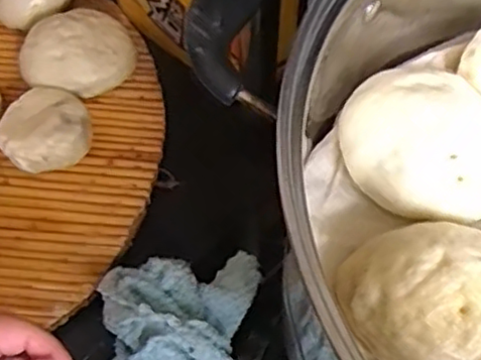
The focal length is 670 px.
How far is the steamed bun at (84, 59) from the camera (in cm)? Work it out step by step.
Edge pixels: (18, 53), (137, 53)
Physical size ≈ 10.8 cm
Apparent size = 137 − 18 = 119 px
Distance from the camera = focal length × physical size ÷ apparent size = 670 × 10.8 ÷ 119 = 60.8 cm
